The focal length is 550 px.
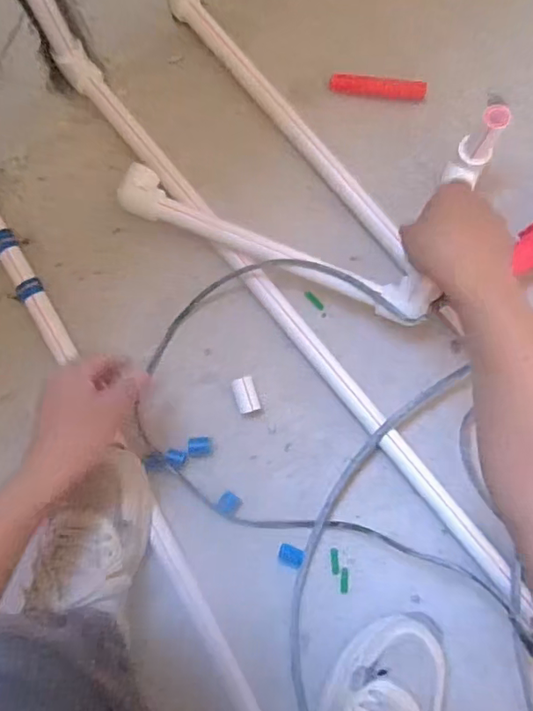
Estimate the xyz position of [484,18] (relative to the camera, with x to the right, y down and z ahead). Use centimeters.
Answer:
(27.7, -42.8, 69.4)

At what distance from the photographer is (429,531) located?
2.010ft

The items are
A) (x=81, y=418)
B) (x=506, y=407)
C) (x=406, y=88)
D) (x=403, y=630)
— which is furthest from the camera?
(x=406, y=88)

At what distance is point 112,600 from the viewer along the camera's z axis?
1.702ft

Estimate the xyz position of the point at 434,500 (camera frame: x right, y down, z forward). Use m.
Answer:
(0.185, 0.159, 0.601)

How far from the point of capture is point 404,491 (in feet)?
2.015

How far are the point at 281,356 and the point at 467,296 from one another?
0.846 feet

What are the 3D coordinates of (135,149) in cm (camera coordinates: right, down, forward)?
(-15.0, -23.7, 62.8)

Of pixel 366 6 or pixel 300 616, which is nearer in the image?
pixel 300 616

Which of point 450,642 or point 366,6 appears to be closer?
point 450,642

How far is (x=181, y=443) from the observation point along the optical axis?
2.023 feet

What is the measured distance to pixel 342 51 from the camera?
0.698 m

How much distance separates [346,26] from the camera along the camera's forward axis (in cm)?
70.2

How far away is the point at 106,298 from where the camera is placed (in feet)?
2.094

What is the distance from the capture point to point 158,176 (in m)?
0.615

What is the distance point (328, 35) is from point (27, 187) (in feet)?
1.397

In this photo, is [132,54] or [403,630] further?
[132,54]

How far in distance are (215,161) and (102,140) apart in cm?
13.9

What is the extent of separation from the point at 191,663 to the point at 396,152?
2.005ft

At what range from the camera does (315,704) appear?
590 millimetres

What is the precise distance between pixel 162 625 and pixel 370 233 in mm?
487

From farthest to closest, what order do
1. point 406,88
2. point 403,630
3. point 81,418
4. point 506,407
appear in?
point 406,88
point 403,630
point 81,418
point 506,407

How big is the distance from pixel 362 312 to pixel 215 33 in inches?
14.81
